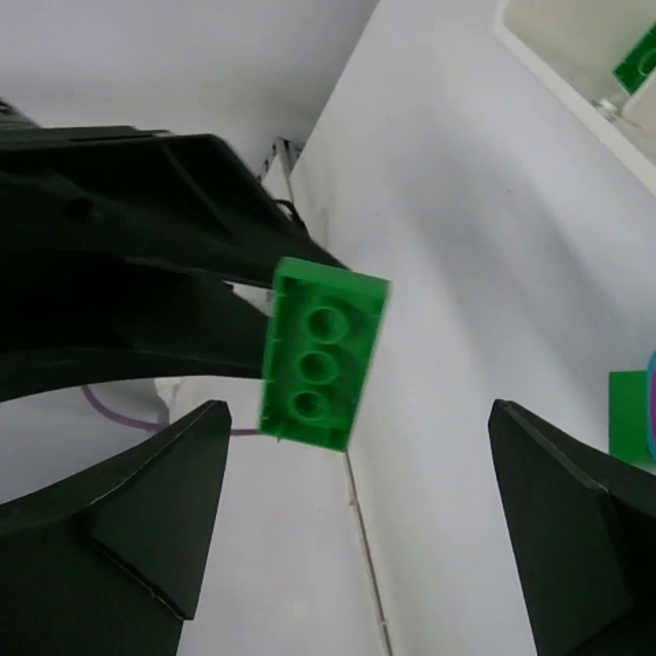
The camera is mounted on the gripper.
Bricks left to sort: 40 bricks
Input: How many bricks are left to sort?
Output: 40 bricks
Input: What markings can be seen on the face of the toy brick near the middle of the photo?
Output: Three round hollow tubes in a row
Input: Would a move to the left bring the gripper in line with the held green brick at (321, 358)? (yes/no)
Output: Yes.
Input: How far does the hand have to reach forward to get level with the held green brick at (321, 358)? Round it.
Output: 0.02 metres more.
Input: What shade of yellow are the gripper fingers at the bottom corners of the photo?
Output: They're black, not yellow
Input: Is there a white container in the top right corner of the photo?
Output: Yes, part of a white container is visible there.
